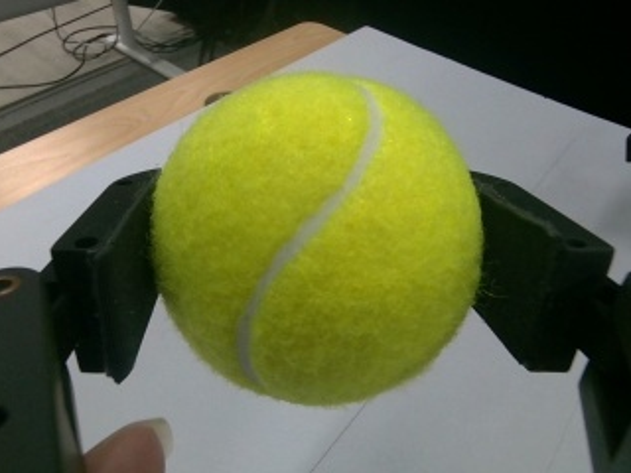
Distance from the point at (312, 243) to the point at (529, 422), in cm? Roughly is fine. approximately 24 cm
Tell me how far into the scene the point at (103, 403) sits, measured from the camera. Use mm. approximately 228 mm
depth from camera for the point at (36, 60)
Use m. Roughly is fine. approximately 1.83 m
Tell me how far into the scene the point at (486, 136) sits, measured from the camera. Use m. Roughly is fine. approximately 0.45 m
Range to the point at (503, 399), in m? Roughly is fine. approximately 0.26 m
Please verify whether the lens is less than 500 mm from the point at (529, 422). yes
